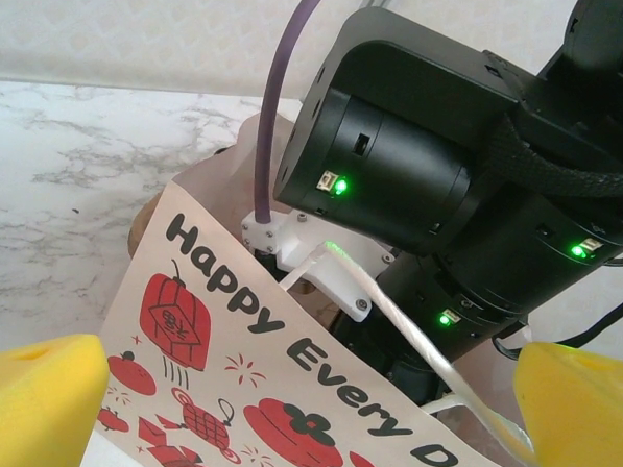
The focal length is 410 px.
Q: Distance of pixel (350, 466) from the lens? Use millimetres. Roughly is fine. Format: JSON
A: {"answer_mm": 209}
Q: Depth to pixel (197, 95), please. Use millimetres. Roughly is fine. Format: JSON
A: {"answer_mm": 702}
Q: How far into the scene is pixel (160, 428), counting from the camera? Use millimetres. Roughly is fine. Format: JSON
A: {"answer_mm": 276}
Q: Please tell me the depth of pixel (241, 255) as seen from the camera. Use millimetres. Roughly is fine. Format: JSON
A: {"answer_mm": 178}
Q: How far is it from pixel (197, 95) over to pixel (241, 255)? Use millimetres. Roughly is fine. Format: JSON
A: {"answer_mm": 604}
